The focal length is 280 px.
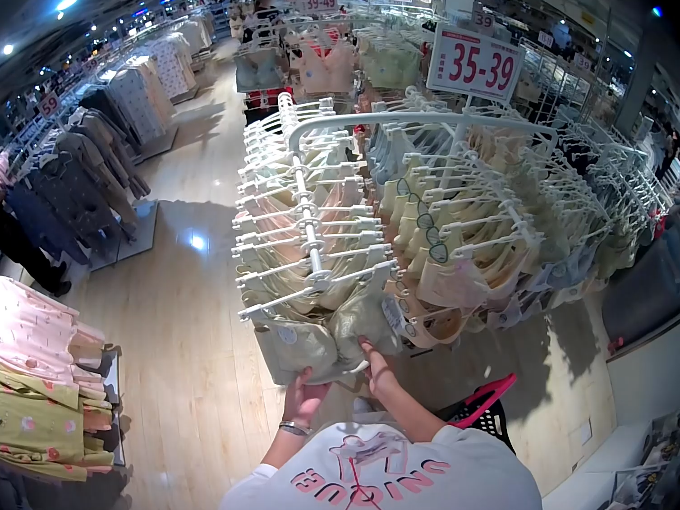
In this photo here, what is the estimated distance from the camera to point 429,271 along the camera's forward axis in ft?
1.932

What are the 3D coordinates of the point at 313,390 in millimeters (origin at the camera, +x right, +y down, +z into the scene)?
(-48, 273, 512)

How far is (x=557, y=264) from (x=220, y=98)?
395.8 centimetres

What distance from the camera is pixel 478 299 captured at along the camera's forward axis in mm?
545

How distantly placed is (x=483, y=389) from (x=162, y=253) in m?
2.241

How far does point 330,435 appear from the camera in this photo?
41.0 centimetres

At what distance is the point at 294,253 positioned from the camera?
0.581m

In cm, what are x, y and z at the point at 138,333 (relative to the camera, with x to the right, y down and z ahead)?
(-140.2, 54.8, 151.5)

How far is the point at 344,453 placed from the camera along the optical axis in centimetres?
34.8

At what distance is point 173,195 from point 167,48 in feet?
6.979

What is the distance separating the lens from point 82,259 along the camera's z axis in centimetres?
165.0

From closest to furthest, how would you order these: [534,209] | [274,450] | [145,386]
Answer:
[274,450]
[534,209]
[145,386]

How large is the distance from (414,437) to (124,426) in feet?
6.056

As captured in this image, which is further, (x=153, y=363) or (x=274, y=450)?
(x=153, y=363)

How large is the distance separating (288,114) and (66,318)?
1.489 metres

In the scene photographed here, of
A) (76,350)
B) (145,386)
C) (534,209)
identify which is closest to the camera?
(534,209)

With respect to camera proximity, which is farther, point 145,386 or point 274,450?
point 145,386

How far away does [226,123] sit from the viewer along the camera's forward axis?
2.806 metres

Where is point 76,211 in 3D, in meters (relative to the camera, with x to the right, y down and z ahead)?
(-1.642, -0.304, 1.141)

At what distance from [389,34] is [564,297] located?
1653mm

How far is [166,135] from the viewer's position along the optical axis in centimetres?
252.0

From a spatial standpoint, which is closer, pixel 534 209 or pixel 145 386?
pixel 534 209

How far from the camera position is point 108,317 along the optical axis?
1520 millimetres
